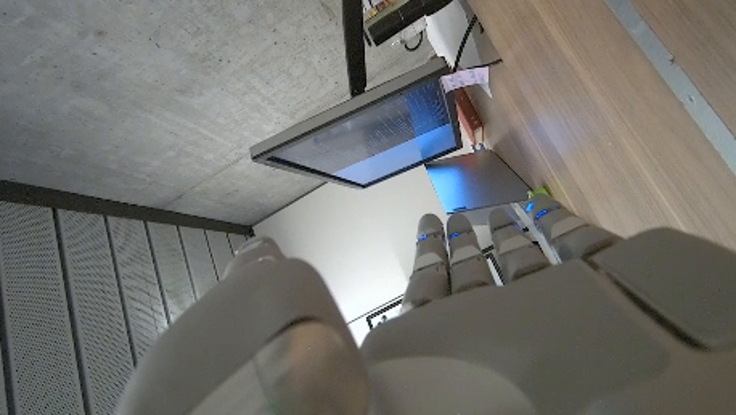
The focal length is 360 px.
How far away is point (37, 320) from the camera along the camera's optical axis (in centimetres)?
131.1

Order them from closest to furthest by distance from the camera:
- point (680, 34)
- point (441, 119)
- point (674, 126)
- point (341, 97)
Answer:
point (680, 34) < point (674, 126) < point (441, 119) < point (341, 97)

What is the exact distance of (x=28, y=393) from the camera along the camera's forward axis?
120.8 centimetres

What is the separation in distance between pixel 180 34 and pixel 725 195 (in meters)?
1.317

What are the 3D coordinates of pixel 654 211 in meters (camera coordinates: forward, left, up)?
(0.311, -0.265, -0.003)

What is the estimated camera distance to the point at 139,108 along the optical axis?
1332mm

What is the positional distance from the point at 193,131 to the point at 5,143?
0.557 meters

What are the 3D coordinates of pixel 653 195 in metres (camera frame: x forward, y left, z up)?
(0.301, -0.255, 0.010)

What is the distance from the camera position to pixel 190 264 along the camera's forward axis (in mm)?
2002

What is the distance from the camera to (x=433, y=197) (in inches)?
90.10

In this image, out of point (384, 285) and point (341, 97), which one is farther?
point (384, 285)

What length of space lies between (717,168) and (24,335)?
1.756m

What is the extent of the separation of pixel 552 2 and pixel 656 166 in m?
0.163

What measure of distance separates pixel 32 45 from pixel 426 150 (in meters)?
1.095

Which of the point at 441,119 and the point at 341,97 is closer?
the point at 441,119

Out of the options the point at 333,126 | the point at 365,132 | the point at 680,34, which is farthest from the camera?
the point at 365,132

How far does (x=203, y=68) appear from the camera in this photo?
1285mm

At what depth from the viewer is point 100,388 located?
1.390 m

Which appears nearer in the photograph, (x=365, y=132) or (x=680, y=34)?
(x=680, y=34)

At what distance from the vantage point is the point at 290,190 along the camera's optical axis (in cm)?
243.9

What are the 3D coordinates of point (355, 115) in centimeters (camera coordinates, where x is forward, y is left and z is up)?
(60.5, 1.8, 14.5)

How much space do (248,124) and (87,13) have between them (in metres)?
0.712

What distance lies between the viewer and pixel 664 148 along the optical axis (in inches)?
10.14
